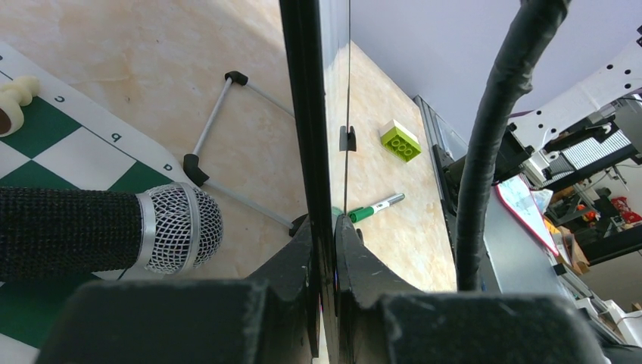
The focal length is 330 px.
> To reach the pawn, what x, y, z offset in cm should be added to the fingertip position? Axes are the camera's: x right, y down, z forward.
-16.9, -6.9, 2.9
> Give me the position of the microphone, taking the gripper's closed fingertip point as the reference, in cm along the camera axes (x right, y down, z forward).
-10.7, 0.2, -1.2
